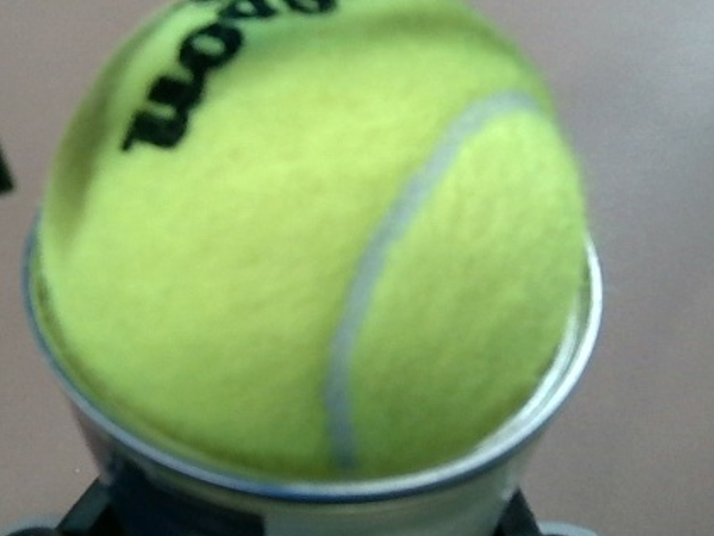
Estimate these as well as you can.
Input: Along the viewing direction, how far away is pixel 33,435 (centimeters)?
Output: I'd estimate 27.6 centimeters.
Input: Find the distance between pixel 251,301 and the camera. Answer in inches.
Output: I'd say 2.5 inches.
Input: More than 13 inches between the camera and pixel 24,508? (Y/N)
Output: N
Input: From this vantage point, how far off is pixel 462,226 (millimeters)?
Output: Depth: 67 millimeters.
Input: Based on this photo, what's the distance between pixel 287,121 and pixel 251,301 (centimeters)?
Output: Roughly 1.8 centimeters in a straight line.
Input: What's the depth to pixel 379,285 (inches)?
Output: I'd say 2.6 inches.
